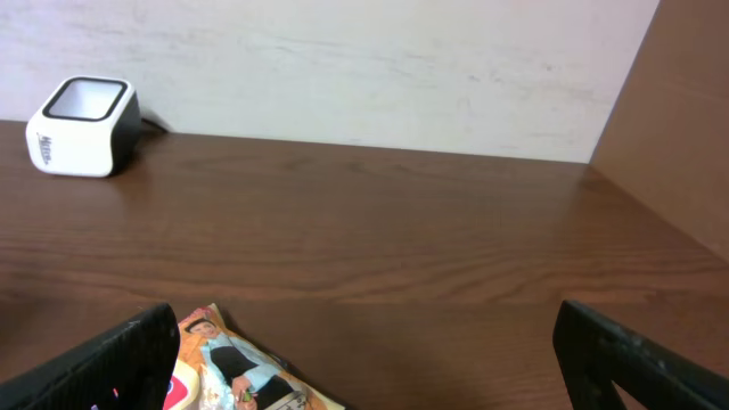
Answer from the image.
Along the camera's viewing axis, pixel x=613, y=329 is 7.6 cm out.
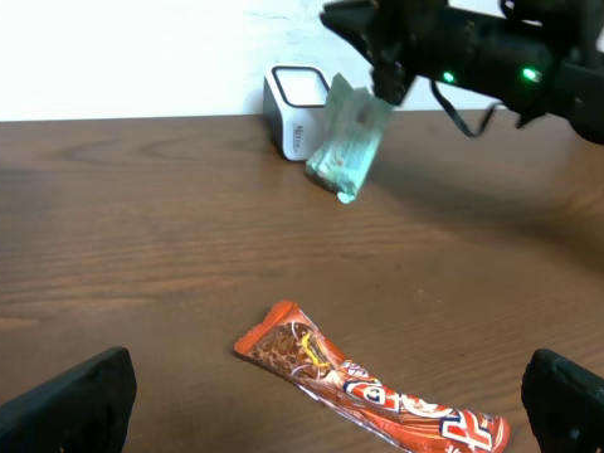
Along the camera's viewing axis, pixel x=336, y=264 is 37.8 cm out.
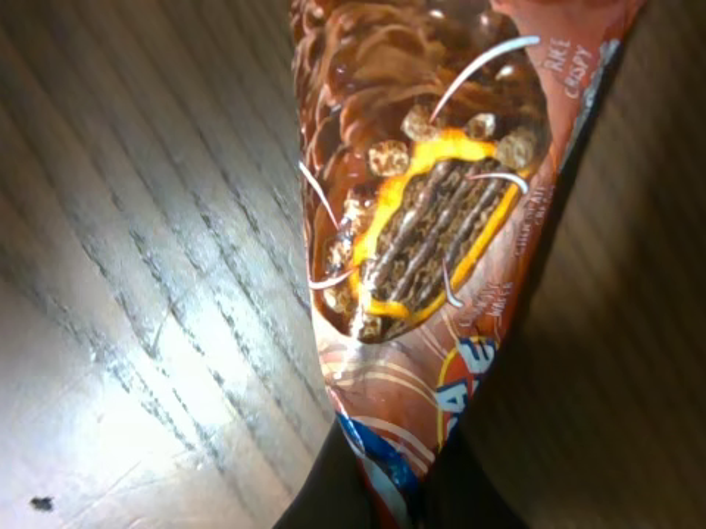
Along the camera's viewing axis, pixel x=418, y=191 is 7.4 cm out.
